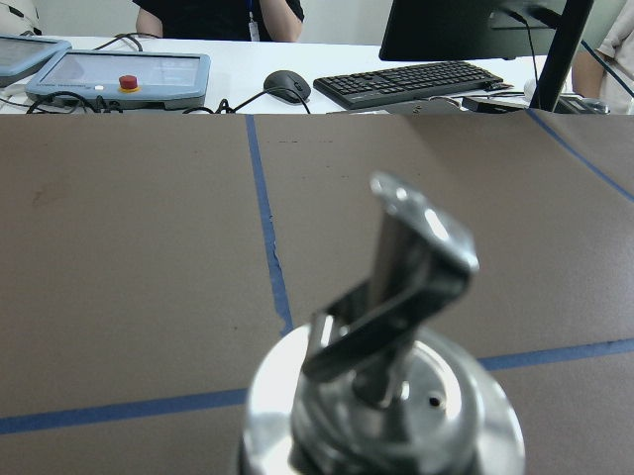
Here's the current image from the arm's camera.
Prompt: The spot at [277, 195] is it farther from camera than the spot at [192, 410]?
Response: yes

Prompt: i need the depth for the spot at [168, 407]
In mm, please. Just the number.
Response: 260

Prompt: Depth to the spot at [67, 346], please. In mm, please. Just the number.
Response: 286

